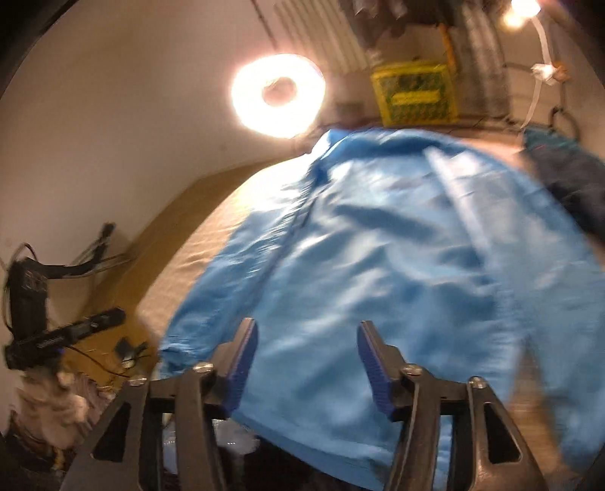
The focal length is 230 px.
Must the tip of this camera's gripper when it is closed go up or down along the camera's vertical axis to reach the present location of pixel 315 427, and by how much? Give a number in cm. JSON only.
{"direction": "down", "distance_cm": 11.1}

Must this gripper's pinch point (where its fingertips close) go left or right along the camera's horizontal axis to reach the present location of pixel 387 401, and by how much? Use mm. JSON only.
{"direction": "right", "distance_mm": 28}

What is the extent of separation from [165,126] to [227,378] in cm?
295.4

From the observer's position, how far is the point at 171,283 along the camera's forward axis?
476 millimetres

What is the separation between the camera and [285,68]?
573 millimetres

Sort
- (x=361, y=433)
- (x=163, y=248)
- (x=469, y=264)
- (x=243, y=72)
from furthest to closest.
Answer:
(x=163, y=248) → (x=243, y=72) → (x=469, y=264) → (x=361, y=433)

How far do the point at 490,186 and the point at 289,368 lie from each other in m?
0.390

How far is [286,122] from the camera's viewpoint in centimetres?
70.0

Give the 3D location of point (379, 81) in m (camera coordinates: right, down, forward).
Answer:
(0.328, -0.780, 0.736)

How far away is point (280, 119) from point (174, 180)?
2.279 metres

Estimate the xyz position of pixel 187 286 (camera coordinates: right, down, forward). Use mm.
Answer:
(-234, 50, 426)

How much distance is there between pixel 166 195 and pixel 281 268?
8.984 feet

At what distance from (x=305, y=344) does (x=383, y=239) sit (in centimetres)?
15.7

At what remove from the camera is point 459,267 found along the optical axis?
20.5 centimetres

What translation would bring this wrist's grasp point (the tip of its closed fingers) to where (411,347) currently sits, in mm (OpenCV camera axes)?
(96, 39, 51)

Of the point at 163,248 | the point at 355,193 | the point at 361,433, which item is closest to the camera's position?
the point at 361,433

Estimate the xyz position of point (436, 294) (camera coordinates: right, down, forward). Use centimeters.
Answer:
(13.3, 3.2, 20.3)

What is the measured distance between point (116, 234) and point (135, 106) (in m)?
1.472

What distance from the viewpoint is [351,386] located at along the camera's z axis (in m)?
0.184

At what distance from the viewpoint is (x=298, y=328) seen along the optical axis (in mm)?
232

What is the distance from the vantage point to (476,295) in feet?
0.598

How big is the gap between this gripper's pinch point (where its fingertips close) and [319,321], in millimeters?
102

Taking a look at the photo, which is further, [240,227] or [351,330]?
[240,227]

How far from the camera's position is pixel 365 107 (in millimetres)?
971

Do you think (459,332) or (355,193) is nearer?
(459,332)

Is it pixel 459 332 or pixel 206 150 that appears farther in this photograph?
pixel 206 150

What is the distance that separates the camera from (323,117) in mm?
1085
